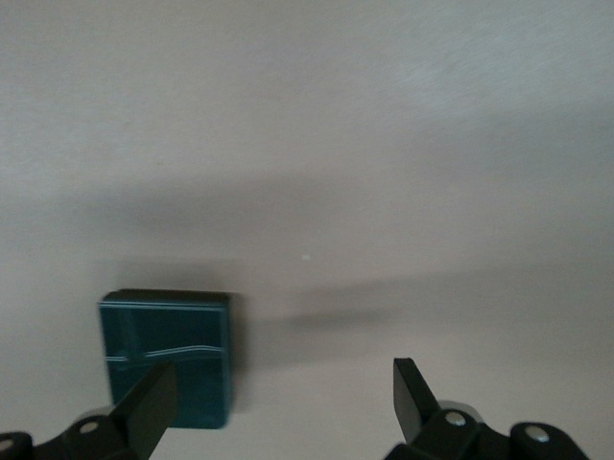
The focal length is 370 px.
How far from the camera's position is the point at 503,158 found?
192 millimetres

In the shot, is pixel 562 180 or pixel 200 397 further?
pixel 200 397

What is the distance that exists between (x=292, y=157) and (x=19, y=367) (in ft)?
0.72

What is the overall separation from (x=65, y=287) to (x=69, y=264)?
0.02 meters

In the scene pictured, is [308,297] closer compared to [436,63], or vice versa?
[436,63]

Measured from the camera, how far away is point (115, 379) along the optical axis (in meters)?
0.22

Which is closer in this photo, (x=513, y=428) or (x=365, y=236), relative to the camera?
(x=513, y=428)

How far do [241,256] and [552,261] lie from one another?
0.569ft

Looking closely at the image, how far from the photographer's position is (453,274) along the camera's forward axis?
0.684 feet

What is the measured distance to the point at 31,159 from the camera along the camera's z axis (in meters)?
0.20

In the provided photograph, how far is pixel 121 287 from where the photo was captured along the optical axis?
218 mm

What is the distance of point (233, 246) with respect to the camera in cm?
20.9

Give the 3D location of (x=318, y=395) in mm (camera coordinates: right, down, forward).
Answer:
(5, 102, 231)

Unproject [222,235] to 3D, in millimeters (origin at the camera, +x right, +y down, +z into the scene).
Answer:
(-49, 2, 208)

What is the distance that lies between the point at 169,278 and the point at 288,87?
126 millimetres

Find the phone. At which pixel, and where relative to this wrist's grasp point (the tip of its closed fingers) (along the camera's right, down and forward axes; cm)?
[168, 345], offset (-6.9, 0.5, 4.7)

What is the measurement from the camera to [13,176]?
20.4 centimetres

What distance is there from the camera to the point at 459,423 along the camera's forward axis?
0.331 feet
